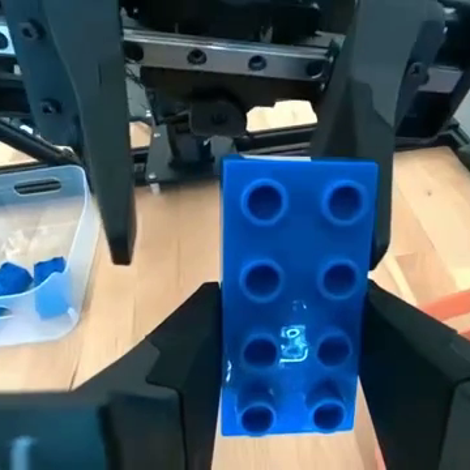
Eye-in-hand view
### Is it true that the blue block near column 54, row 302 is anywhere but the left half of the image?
no

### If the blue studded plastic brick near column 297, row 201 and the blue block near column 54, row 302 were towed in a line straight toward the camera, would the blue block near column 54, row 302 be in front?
no

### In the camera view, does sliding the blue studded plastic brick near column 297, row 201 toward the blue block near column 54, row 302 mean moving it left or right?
left

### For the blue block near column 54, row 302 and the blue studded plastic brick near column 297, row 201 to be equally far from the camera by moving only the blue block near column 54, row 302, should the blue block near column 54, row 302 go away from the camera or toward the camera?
toward the camera

